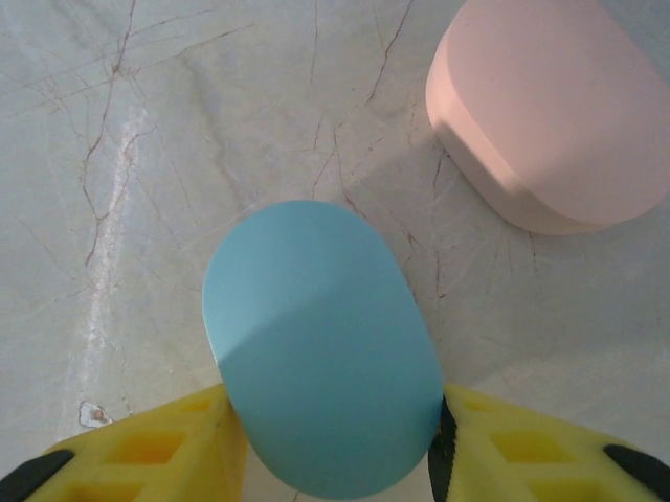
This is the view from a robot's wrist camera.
The distance from the camera to the blue case at x=319, y=335 is 7.9 cm.
The picture puts the point at x=262, y=149 at a depth of 10.7 cm.
The actual distance between the point at x=262, y=149 and the blue case at x=319, y=335 is close to 5.3 cm.
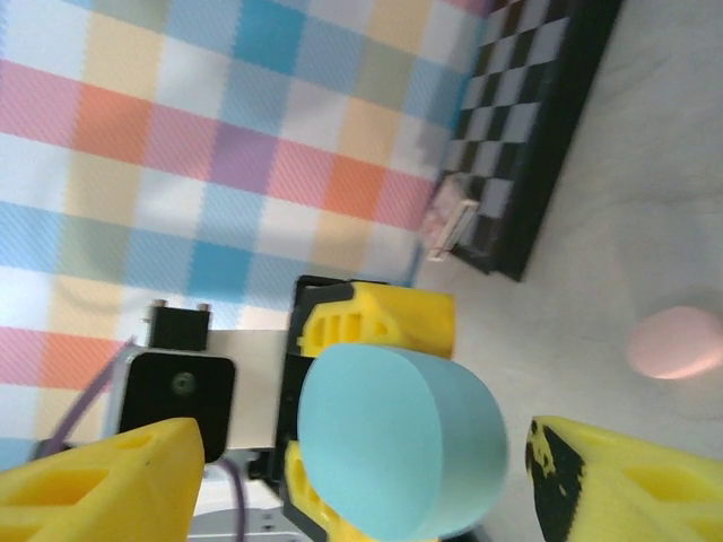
The distance from the camera to the point at x=642, y=374 is 32.6 cm.
The picture puts the case at x=401, y=442 at a depth of 9.4 cm.
The actual distance between the case at x=401, y=442 and the point at x=693, y=19 is close to 42.1 cm.
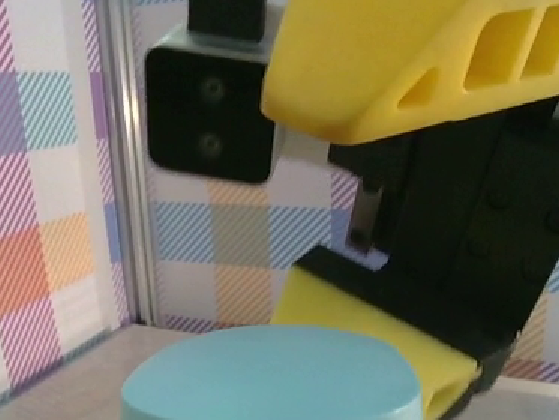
The distance from the camera to the point at x=81, y=180 is 78.0 cm.
The picture puts the point at x=201, y=65 at a depth of 17.5 cm.
The actual distance between the point at x=81, y=180 and the point at x=490, y=203 is close to 70.2 cm.
